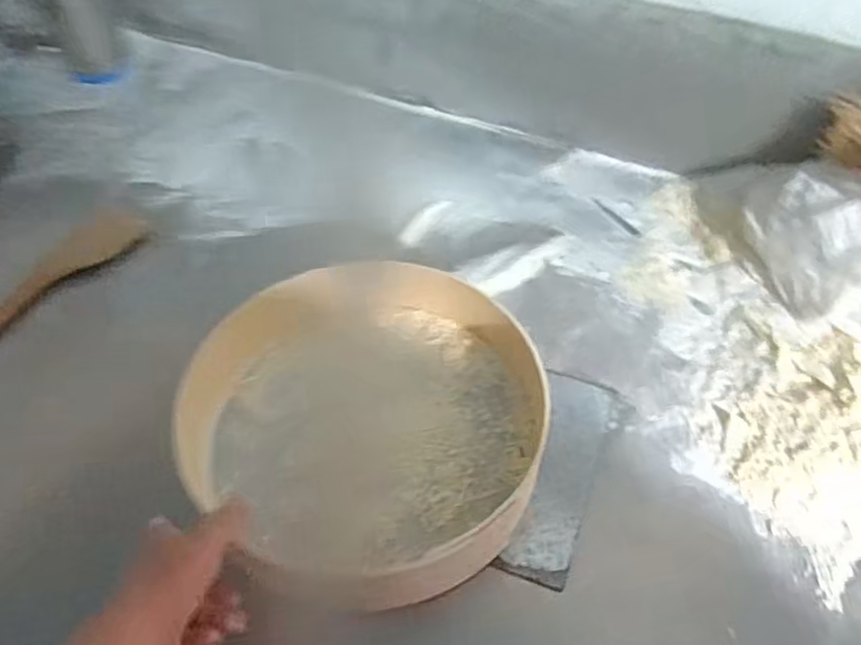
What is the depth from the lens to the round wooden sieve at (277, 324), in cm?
60.7
